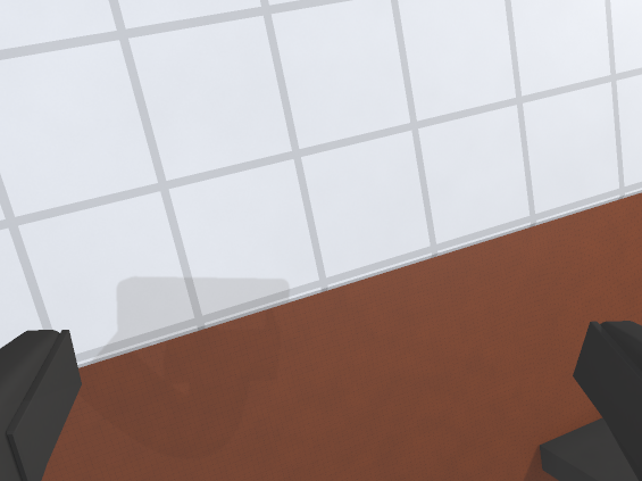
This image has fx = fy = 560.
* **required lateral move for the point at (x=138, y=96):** left
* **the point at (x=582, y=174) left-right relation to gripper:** right
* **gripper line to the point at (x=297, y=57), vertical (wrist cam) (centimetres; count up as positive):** 2.5
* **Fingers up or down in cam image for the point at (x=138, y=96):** up
